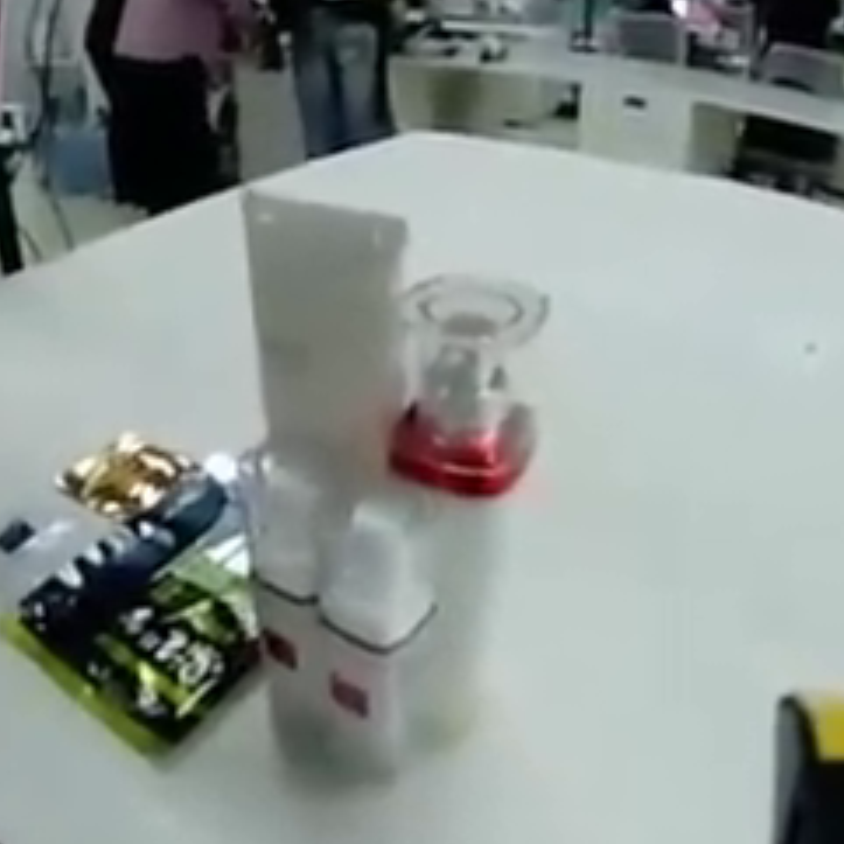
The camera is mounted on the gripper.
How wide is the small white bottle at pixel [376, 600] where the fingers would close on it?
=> 3.2 centimetres
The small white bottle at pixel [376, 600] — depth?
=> 19.4 centimetres
